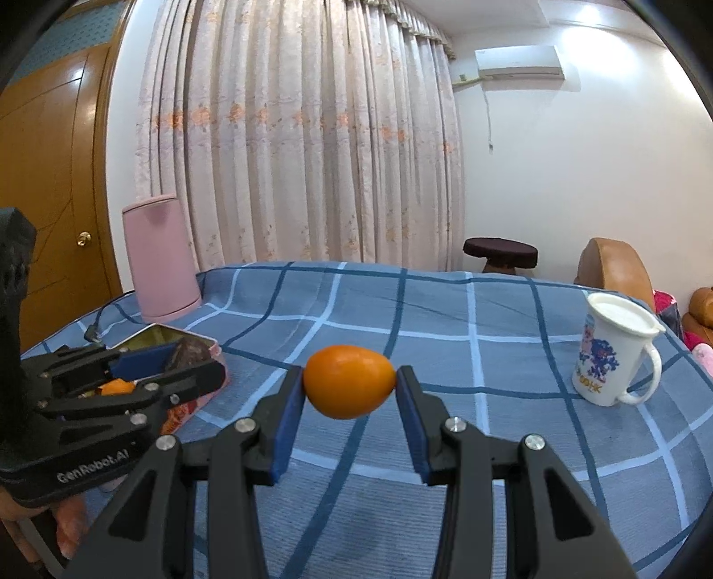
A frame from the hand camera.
- How far is the spot at x=458, y=174 from me, looking through this camera? Use a full sentence.
- The spot at x=458, y=174 lies at roughly 83.1 inches from the camera.
- Are the camera and the spot at x=511, y=388 more than 6 inches apart?
- Yes.
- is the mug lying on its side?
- no, it's upright
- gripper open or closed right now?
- It's closed on a round orange fruit, with the jaws held apart by it.
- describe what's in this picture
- A gripper holds an orange fruit over a table with a blue checked cloth, with a white floral mug on the right and a pink cylinder and an open container on the left.
